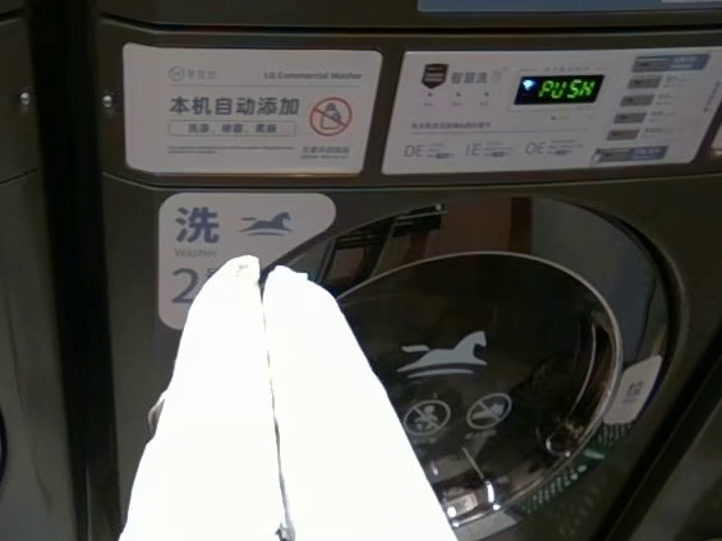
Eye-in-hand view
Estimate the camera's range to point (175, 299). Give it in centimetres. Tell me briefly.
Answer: Point (175, 299) sits about 75.9 centimetres away.
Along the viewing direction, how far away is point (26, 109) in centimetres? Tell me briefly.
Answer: 64.8 centimetres or so.
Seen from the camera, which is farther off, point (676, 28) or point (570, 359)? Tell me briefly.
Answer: The farther one is point (570, 359).
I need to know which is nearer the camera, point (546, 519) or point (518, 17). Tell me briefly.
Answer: Point (518, 17), it seems.
